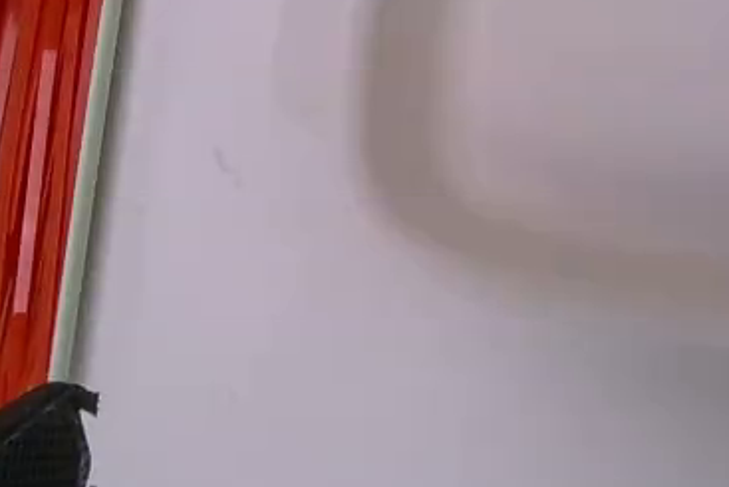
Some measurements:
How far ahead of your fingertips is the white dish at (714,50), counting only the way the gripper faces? About 15.3 cm.
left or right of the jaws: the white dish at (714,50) Right.
